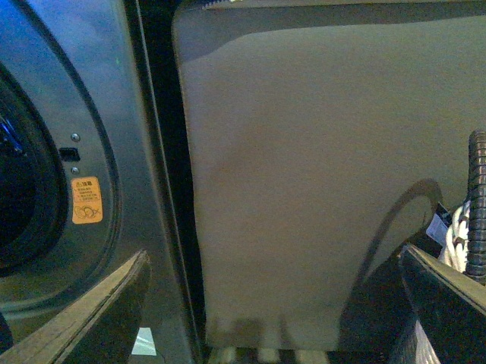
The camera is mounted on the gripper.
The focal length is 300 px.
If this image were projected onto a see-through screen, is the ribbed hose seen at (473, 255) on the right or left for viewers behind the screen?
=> left
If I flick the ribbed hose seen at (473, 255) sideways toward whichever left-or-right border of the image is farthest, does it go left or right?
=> left
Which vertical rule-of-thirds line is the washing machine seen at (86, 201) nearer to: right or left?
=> left
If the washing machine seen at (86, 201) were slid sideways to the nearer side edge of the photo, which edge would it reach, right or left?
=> left
